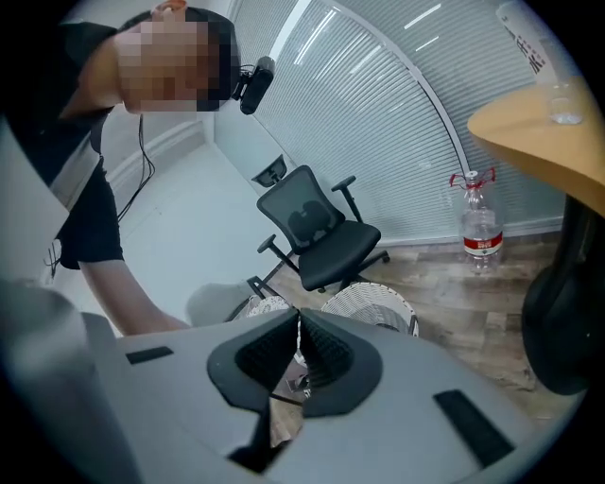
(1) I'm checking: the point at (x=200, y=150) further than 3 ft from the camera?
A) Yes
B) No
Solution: A)
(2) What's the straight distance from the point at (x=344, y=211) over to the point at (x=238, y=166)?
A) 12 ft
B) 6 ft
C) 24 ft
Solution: B)
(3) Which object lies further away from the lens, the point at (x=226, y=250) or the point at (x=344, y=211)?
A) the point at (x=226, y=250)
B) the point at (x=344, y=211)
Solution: A)
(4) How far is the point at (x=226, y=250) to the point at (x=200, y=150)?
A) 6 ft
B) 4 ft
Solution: A)
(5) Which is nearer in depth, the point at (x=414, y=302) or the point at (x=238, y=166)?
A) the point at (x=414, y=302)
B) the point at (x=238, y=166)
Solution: A)
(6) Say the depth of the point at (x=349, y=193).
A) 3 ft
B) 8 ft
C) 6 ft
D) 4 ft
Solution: A)
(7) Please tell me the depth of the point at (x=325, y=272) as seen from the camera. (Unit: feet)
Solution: 2 ft
